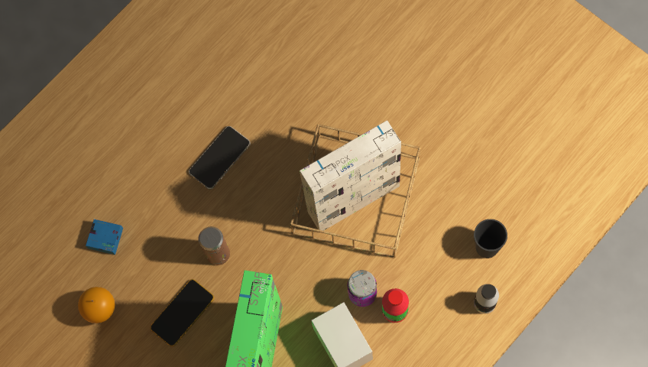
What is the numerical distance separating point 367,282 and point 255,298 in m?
0.303

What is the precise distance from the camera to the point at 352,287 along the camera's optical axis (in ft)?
8.913

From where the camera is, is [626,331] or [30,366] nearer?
[30,366]

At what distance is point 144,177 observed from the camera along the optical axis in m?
2.917

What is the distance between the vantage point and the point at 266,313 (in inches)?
100.05

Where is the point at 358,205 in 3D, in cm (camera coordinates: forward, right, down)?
(283.5, 7.6, 4.8)

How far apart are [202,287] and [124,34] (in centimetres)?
64.3

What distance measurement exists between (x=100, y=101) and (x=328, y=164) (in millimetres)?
669

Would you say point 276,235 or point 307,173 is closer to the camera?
point 307,173

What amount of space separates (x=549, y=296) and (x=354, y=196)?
475mm

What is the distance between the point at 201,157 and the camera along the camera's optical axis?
114.84 inches

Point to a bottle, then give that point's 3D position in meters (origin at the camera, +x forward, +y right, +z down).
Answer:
(486, 298), at (2.687, 0.338, 0.239)

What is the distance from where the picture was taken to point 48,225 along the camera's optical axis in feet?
9.488

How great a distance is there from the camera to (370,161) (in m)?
2.608

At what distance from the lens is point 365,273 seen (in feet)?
8.941

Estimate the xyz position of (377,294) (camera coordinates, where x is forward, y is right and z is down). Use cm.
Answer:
(281.0, 11.7, 24.2)

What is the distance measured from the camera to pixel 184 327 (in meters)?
2.798

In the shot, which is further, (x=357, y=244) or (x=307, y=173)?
(x=357, y=244)

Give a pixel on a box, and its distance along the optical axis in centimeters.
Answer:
(342, 338), 268.8 centimeters
